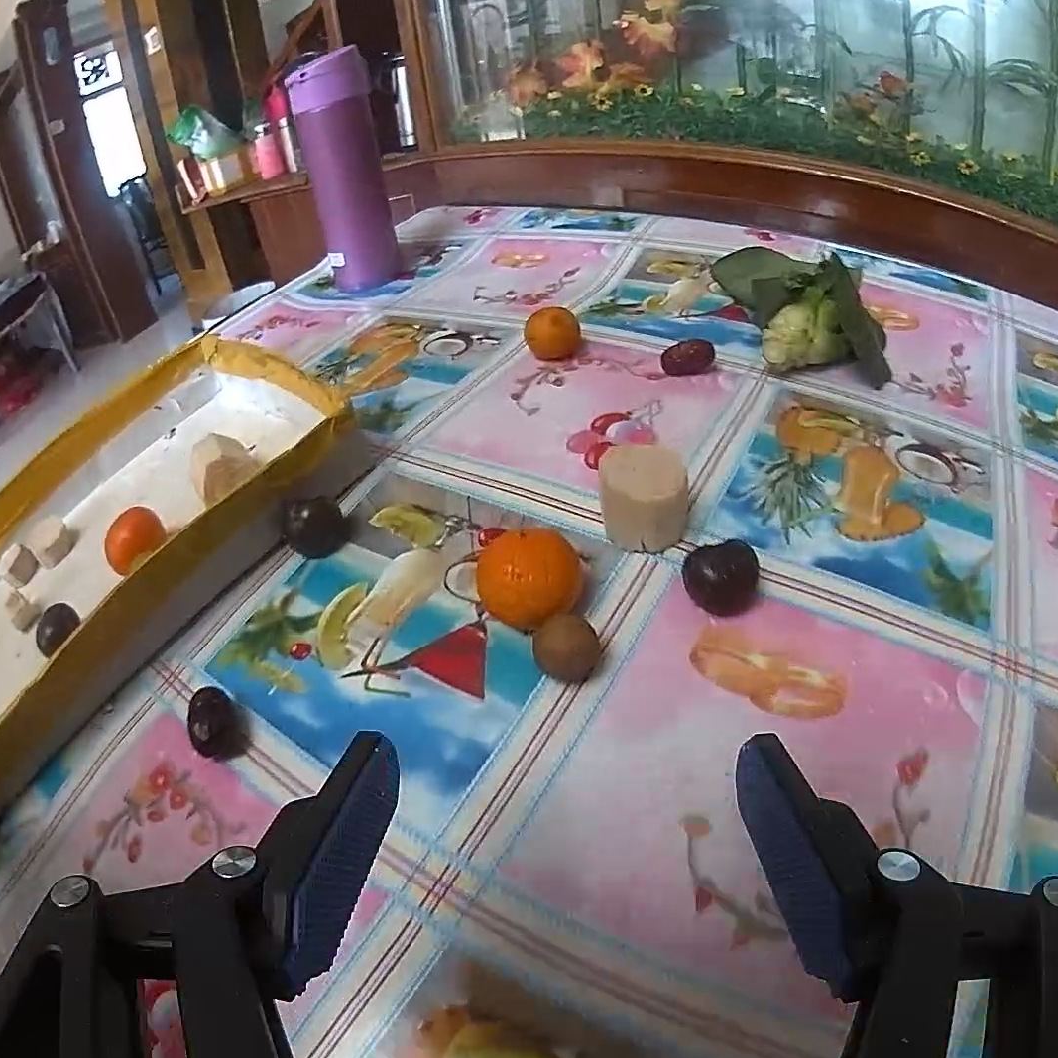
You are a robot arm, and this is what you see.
If the two objects were actually the same size, which would look smaller in the image, the purple bottle at (326, 91) or the beige chunk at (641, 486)? Answer: the purple bottle
Which of the image's two halves, left or right, should you print if you want the purple bottle at (326, 91) out of the print? Answer: right
Of the purple bottle at (326, 91) and the beige chunk, is the purple bottle at (326, 91) the one that isn't nearer the camera? Answer: yes
If a hook dragged the purple bottle at (326, 91) horizontally until it reached the nearer side edge of the picture, would it move right or left? Answer: left
Taking image rows numbered from the bottom, is the row of the orange at (529, 570) minus the row of the purple bottle at (326, 91) positive or negative? Answer: negative
